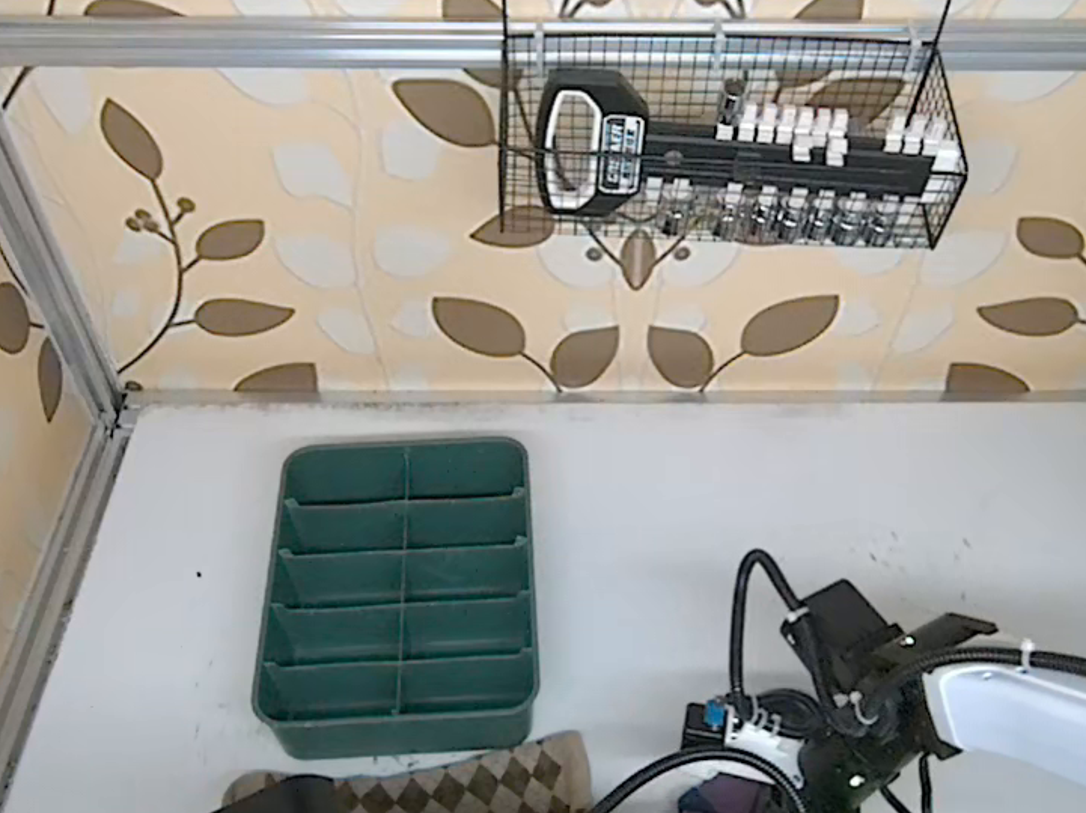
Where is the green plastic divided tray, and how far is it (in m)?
(398, 615), 0.972 m
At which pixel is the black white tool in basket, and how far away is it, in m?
(796, 172), 0.842 m
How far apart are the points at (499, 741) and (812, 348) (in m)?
0.562
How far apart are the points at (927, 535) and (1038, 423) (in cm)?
22.8
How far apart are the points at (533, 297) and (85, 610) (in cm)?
54.0
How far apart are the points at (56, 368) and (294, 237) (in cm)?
31.4
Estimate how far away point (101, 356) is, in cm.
121.6
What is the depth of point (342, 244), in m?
1.102
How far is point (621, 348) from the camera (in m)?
1.216
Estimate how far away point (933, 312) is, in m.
1.172
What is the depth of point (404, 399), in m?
1.244
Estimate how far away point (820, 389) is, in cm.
125.2
